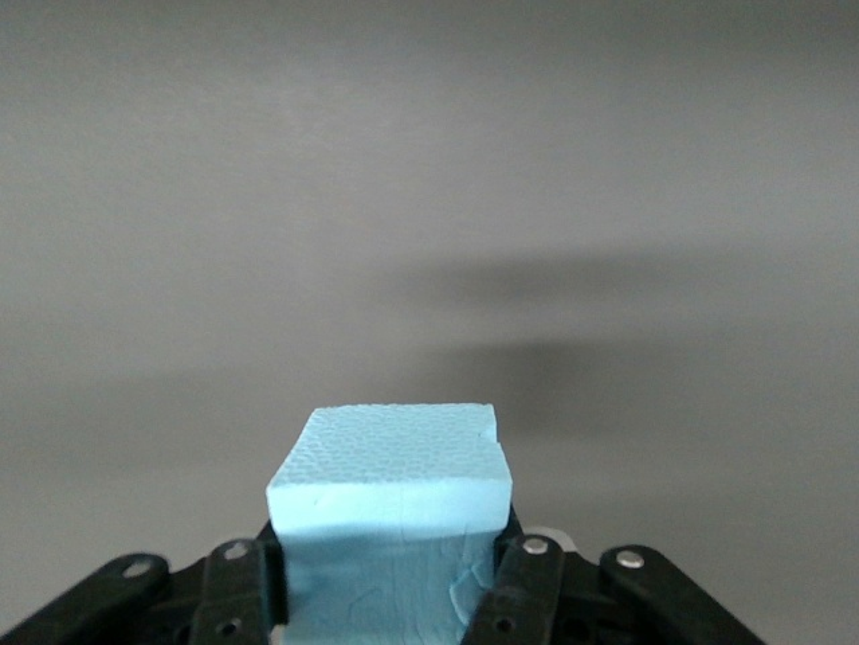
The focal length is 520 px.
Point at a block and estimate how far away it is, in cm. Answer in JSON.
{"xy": [389, 496], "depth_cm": 11.8}
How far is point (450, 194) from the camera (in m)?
0.34
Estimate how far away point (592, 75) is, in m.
0.33
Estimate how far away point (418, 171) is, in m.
0.34
